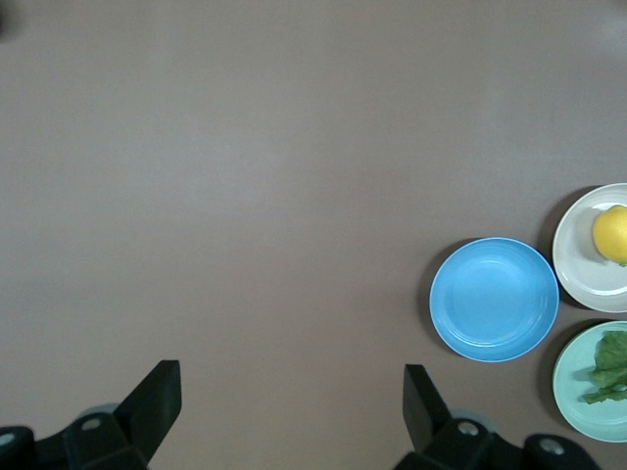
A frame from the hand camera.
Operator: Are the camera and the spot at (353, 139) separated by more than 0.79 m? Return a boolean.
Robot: false
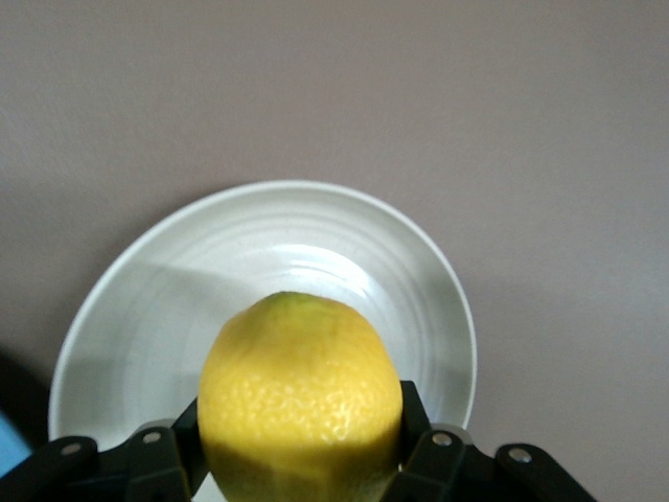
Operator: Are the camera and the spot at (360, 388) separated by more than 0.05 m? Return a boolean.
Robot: true
